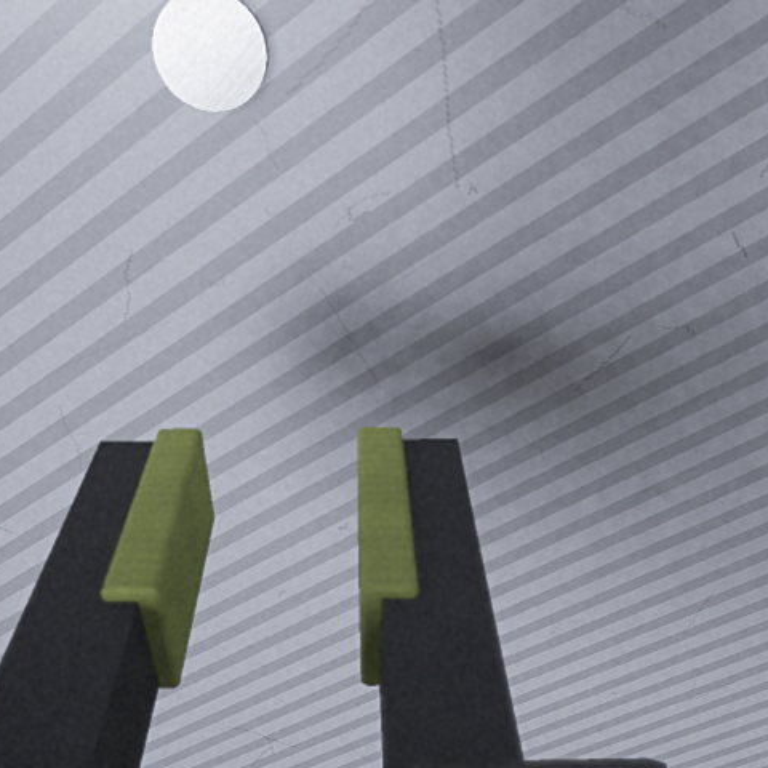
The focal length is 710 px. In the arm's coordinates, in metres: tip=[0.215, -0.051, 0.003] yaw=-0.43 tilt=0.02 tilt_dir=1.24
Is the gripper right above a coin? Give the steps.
Coin: at (210, 53)
Going straight down, the gripper lands at: (304, 293)
Gap right in the image ≈ -0.015 m
Gap up in the image ≈ 0.050 m
Image right, in the arm's axes = (cos(yaw), sin(yaw)) = (cos(-0.43), sin(-0.43)) = (0.909, -0.417)
Image up, in the arm's axes = (-sin(yaw), cos(yaw)) = (0.417, 0.909)
Move = gap right * image right + gap up * image up = -0.015 * (0.909, -0.417) + 0.050 * (0.417, 0.909) = (0.007, 0.052) m
Goal = tip + move = (0.215, -0.051) + (0.007, 0.052) = (0.222, 0.001) m
Distance to move = sqrt(0.007^2 + 0.052^2) = 0.052 m
Lined up (within 0.02 m)? 0.052 >= 0.02, so no
